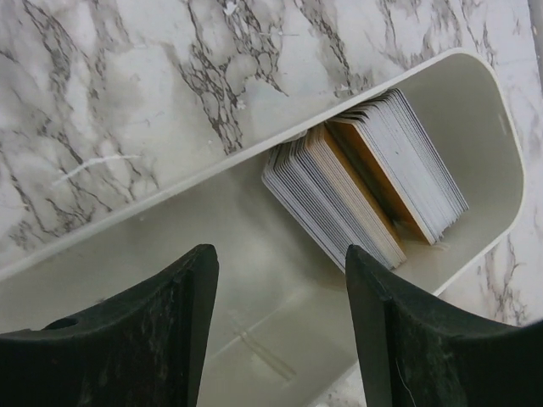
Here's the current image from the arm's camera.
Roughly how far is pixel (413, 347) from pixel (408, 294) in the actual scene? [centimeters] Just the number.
2.9
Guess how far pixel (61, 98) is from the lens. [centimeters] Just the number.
17.9
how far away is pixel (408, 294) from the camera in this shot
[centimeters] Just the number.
8.9
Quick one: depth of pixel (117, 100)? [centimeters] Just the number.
18.8
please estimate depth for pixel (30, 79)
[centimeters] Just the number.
17.4
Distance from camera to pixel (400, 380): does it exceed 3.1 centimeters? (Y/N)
Y
